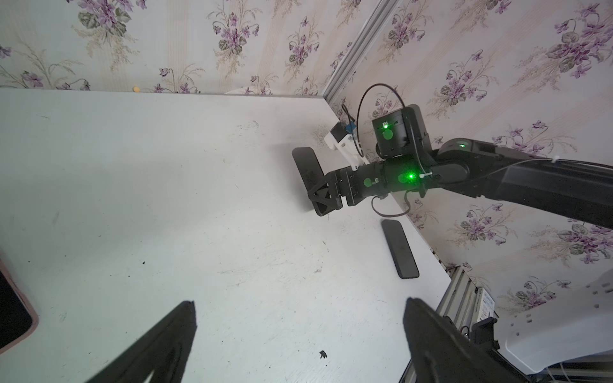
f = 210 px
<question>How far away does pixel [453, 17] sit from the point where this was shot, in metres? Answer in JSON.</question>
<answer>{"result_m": 0.570}</answer>
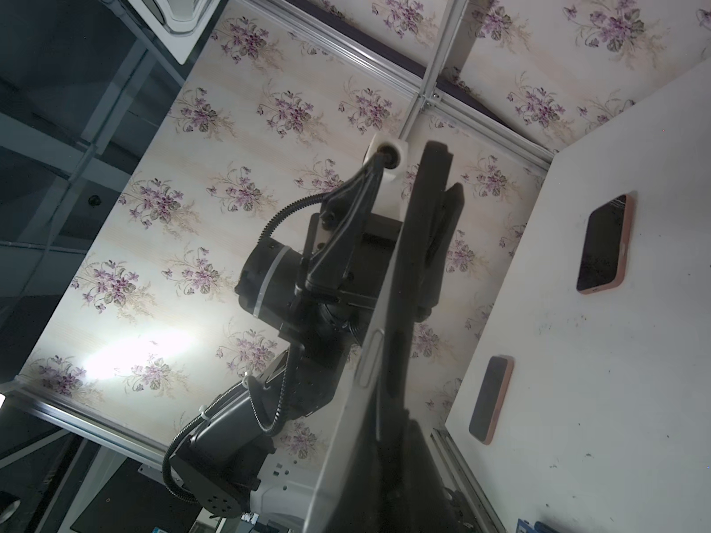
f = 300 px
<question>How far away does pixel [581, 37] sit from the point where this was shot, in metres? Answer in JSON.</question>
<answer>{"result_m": 0.499}</answer>
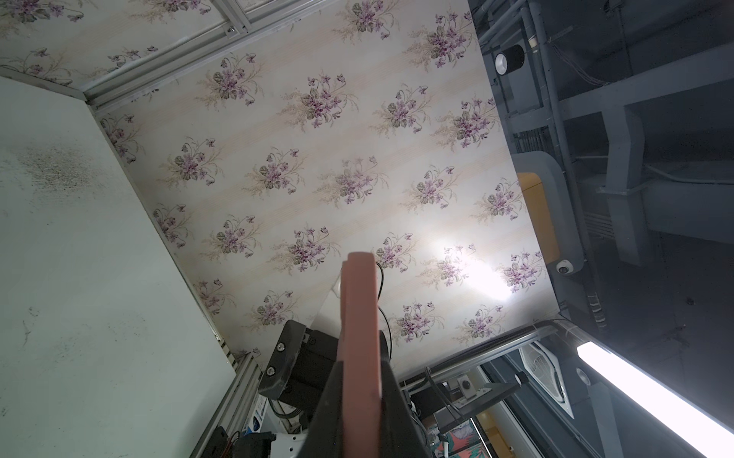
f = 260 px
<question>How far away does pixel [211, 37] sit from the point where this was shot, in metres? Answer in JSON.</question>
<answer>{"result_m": 0.609}</answer>
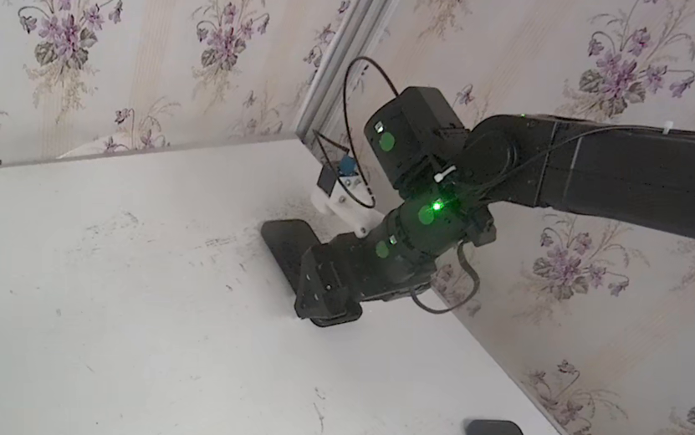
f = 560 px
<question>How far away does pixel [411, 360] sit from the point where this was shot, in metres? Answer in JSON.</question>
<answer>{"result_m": 0.667}</answer>
